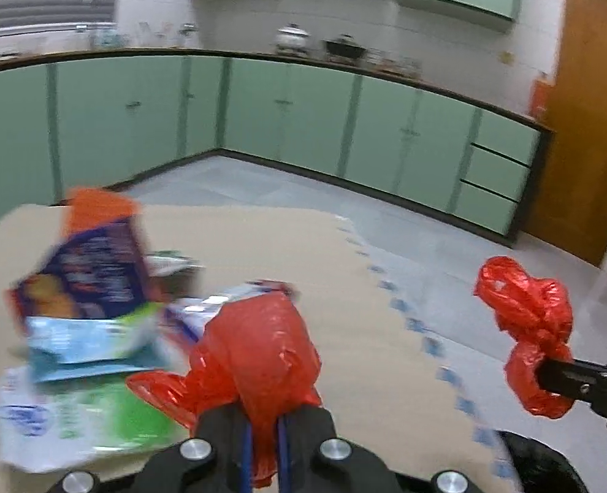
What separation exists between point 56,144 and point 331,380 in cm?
171.7

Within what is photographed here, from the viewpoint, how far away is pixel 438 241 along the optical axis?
1985 mm

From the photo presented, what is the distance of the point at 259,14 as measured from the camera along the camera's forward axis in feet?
8.783

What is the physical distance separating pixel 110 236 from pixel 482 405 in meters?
1.101

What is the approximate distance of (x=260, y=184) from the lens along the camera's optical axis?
227.3 centimetres

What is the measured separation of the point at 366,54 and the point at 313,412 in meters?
2.587

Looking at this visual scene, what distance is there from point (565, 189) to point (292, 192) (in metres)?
2.023

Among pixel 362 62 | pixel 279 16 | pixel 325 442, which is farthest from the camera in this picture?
pixel 279 16

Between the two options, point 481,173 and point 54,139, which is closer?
point 54,139

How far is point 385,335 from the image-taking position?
0.376m

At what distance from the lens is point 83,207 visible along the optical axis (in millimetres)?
284

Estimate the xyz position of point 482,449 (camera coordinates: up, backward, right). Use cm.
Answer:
(-16.5, -25.9, 15.7)

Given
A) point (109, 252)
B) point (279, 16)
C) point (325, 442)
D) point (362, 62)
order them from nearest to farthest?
point (325, 442), point (109, 252), point (362, 62), point (279, 16)

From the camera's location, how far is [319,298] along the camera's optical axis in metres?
0.415

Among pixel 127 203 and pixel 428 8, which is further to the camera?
pixel 428 8

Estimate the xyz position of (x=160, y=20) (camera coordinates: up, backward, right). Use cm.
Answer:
(172.6, -230.9, -99.9)

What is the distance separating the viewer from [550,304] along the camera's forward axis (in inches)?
7.12

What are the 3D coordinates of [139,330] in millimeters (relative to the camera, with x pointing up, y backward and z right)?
(-63, -267, -126)

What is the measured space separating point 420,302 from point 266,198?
1060 mm

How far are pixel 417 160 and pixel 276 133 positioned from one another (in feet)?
3.125

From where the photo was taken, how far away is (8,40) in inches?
52.29

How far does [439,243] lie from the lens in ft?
6.464
